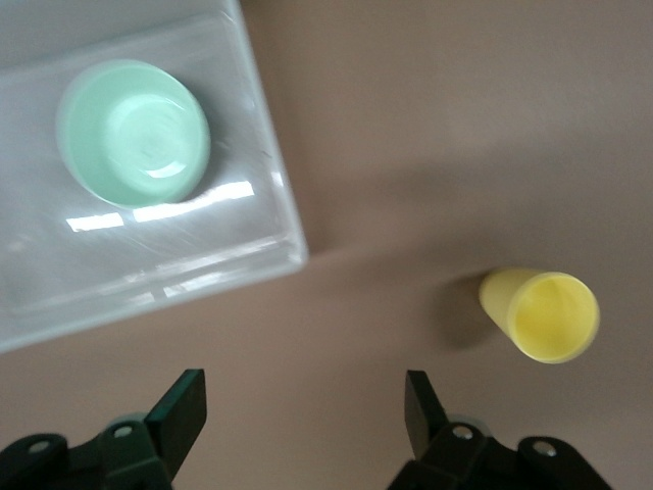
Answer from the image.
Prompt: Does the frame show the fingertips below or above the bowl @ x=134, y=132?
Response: below

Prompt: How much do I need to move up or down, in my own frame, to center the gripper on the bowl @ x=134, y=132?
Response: up 6.0 inches

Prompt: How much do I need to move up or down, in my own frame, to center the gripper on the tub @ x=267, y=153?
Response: up 5.3 inches

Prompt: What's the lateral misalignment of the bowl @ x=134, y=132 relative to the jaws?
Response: left 6.8 inches

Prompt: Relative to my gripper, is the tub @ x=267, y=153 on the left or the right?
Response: left

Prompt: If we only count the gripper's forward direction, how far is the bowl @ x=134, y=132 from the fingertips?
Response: approximately 8.5 inches

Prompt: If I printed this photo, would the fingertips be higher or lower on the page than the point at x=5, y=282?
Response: lower

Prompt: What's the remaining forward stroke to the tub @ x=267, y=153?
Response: approximately 8.8 inches

